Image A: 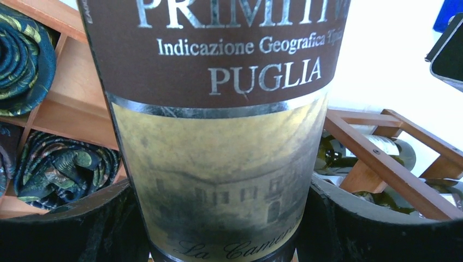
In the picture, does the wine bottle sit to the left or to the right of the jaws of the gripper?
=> Right
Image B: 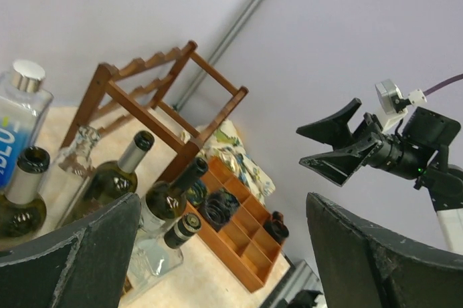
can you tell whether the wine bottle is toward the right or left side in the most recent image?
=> Left
